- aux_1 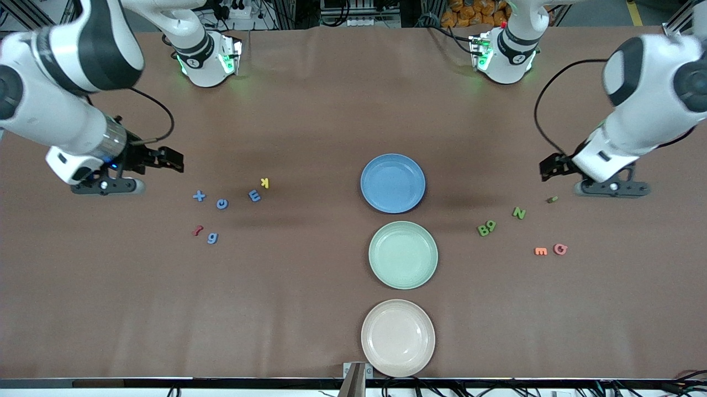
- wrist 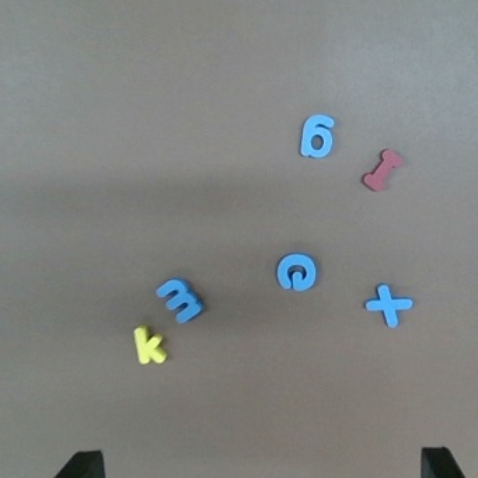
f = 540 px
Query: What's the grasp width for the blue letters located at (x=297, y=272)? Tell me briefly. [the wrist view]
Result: About 3.6 cm across.
